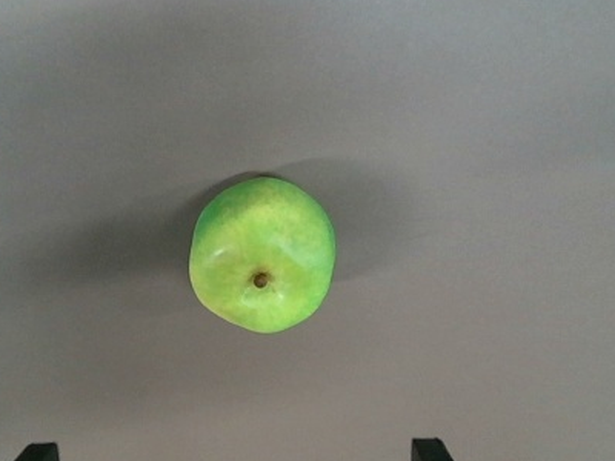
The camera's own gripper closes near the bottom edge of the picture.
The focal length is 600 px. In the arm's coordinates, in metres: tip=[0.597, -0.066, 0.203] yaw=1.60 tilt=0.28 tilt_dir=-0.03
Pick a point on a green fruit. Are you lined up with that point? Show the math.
Green fruit: pixel (263, 251)
Where the gripper would land: (255, 244)
Gap right in the image ≈ 0.004 m
Gap up in the image ≈ -0.003 m
Image right, in the arm's axes = (cos(yaw), sin(yaw)) = (cos(1.60), sin(1.60)) = (-0.029, 1.000)
Image up, in the arm's axes = (-sin(yaw), cos(yaw)) = (-1.000, -0.029)
Move = gap right · image right + gap up · image up = 0.004 · (-0.029, 1.000) + (-0.003) · (-1.000, -0.029) = (0.003, 0.004) m
Target = tip + move = (0.597, -0.066) + (0.003, 0.004) = (0.600, -0.062) m
Length of the move = √(0.003² + 0.004²) = 0.005 m
Lined up (within 0.02 m)? 0.005 < 0.02, so yes
